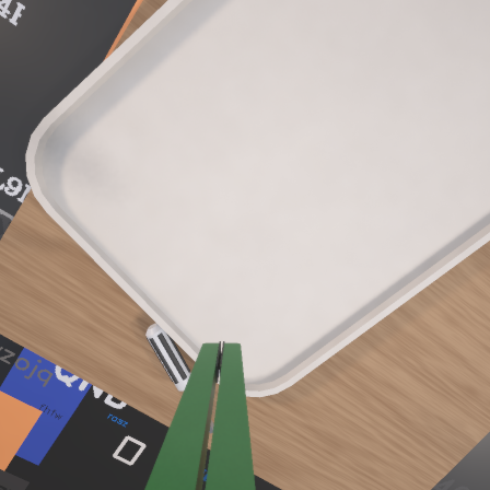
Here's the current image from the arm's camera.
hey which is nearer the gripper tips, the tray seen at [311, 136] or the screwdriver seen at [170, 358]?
The screwdriver
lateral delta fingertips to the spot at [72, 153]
Left by 9.2 cm
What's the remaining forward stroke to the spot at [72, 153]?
~7.9 cm
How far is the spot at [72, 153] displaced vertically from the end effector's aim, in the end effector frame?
Up by 7.8 cm
